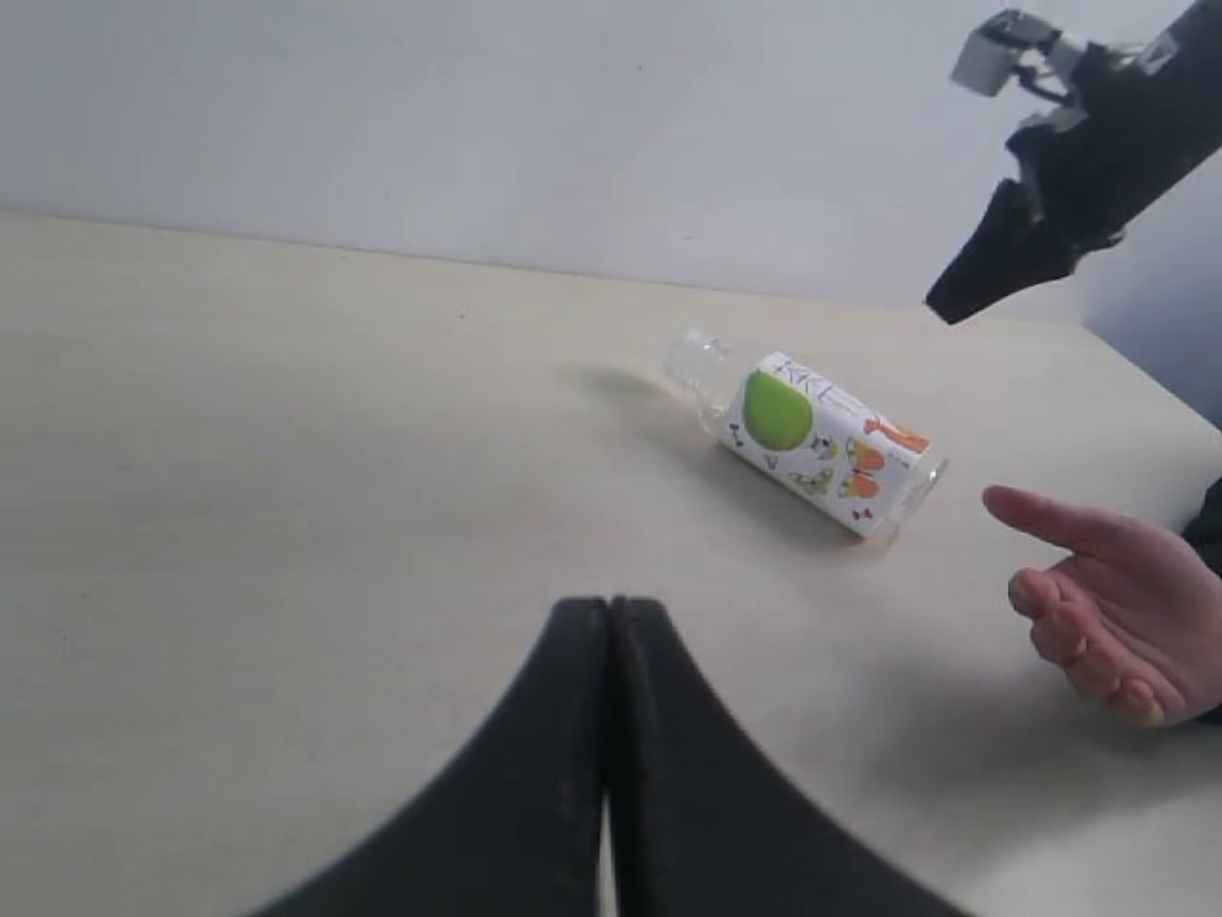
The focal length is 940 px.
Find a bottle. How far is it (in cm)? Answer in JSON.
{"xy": [774, 411], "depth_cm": 56.6}
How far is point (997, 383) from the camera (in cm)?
83.2
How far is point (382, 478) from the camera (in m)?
0.474
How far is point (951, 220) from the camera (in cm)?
85.1
